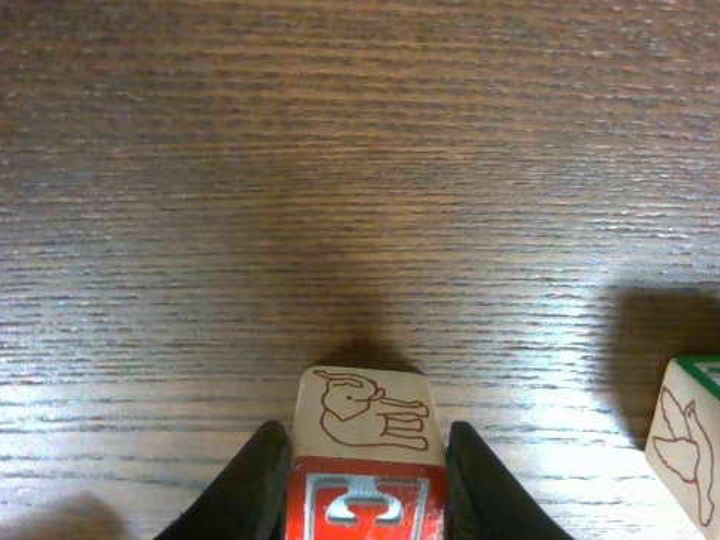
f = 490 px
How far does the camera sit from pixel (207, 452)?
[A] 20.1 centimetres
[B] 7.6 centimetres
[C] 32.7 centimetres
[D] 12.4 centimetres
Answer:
D
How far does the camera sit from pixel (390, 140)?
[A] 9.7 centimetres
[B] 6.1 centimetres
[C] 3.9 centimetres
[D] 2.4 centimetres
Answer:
A
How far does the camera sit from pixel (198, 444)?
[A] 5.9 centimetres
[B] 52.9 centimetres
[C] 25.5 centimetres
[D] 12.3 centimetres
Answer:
D
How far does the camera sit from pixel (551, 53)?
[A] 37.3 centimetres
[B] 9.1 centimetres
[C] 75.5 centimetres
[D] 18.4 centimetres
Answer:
B
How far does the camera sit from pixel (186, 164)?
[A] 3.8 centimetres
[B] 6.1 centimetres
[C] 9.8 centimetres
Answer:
C
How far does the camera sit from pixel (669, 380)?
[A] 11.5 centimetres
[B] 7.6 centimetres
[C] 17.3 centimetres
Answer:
A
